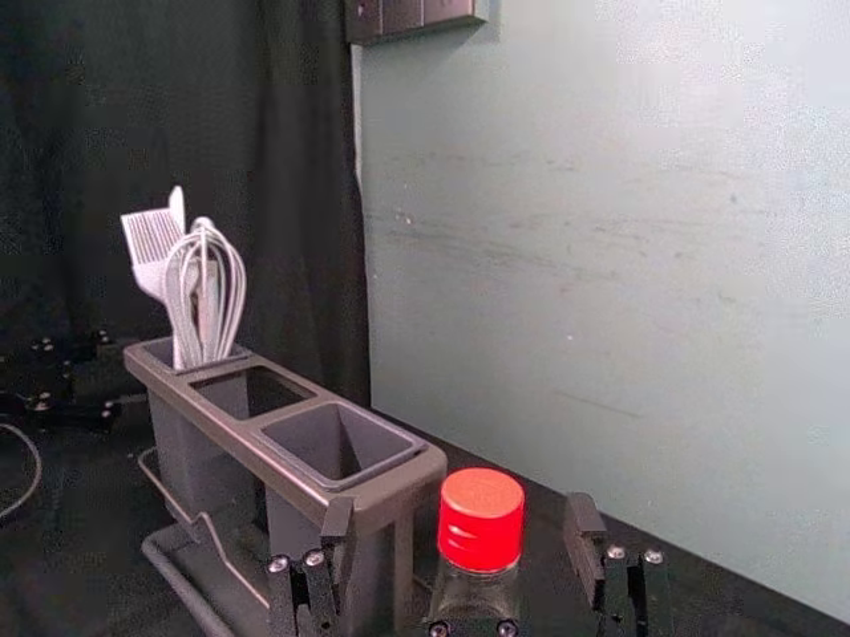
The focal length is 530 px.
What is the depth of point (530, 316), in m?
0.788
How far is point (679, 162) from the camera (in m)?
0.610
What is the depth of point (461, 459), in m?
0.505
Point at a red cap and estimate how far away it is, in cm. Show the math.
Location: (482, 500)
Edges: (477, 571), (484, 469)
Apparent size = √((484 - 477)² + (571 - 469)²) = 102 px
Actual size ≈ 3.4 cm
Distance from the camera = focal length × actual size / apparent size = 530 × 3.4 / 102 = 17.7 cm
